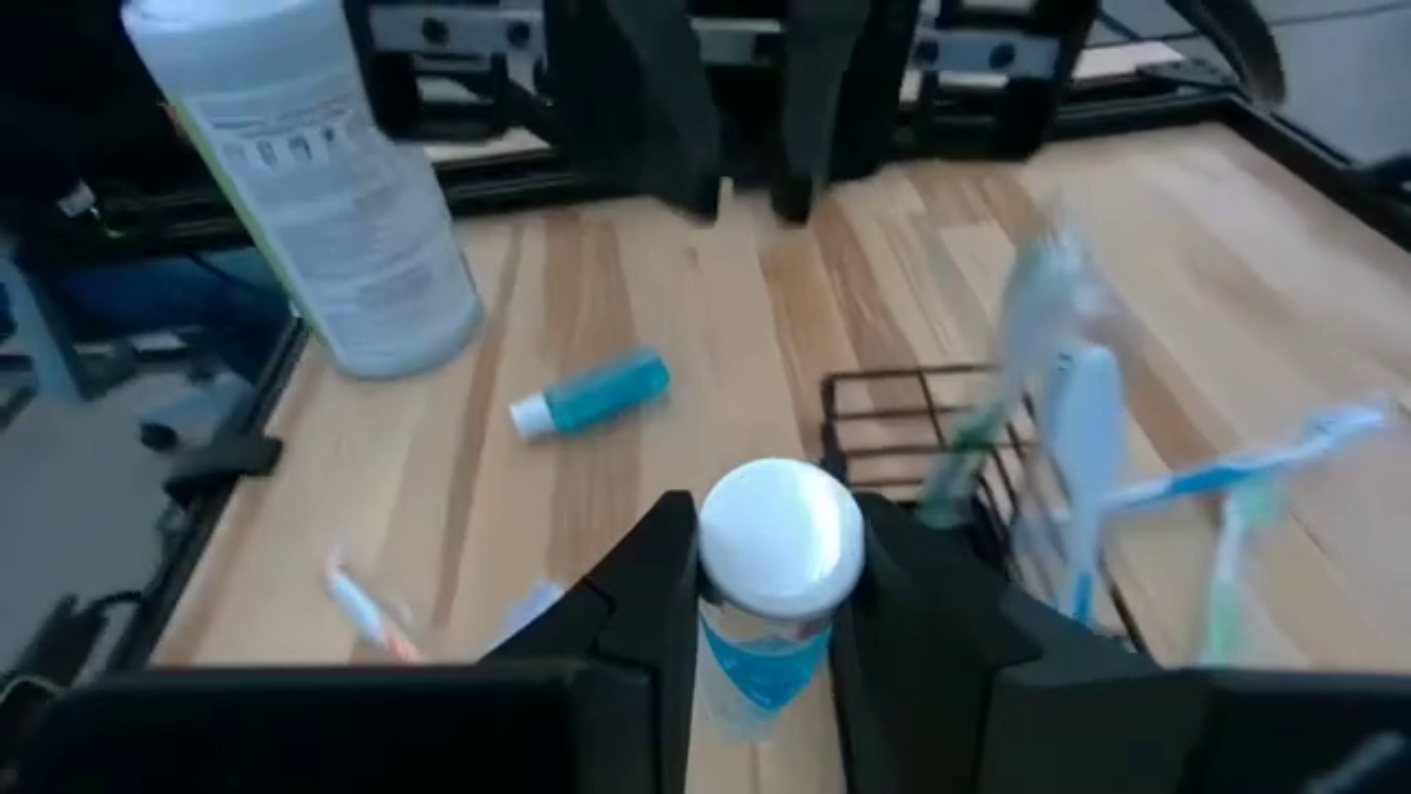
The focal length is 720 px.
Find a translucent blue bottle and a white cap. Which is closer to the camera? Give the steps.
Translucent blue bottle: pixel (600, 393), depth: about 40.3 cm
White cap: pixel (781, 517), depth: about 9.4 cm
Compare the depths: 9.4 < 40.3
Answer: white cap
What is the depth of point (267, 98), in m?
0.333
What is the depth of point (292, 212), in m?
0.371
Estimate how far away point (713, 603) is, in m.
0.095
